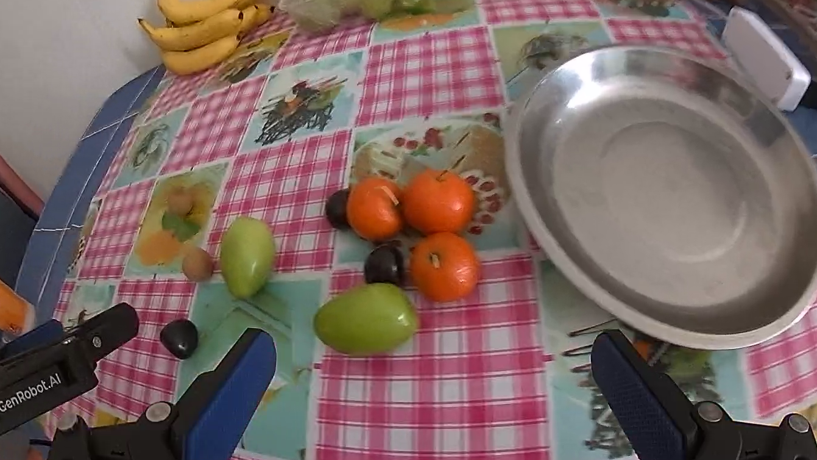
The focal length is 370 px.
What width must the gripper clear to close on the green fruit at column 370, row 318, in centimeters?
My estimate is 3.5 centimeters.
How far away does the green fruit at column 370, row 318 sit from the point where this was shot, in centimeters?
Roughly 17.3 centimeters.
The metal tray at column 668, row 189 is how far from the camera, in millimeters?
206 millimeters or so.
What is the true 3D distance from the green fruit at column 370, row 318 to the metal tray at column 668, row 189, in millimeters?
About 197 millimeters, straight-line.
